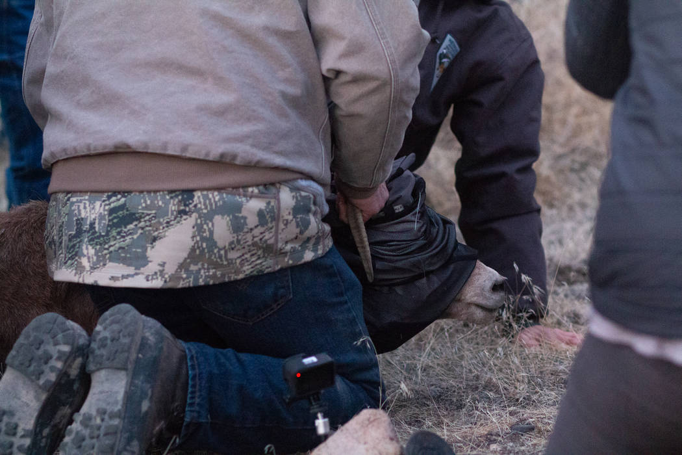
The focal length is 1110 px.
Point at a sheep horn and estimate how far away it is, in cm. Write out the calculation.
Position in the image: (360, 239)
Edges: (351, 204), (371, 281)
Apparent span = √((371 - 351)² + (281 - 204)²) = 80 px
Real span ≈ 17.0 cm
Depth = focal length × real span / apparent span = 1110 × 17.0 / 80 = 235.9 cm
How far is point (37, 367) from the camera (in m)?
1.910
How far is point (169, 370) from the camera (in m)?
1.966
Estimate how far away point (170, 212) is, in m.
2.011
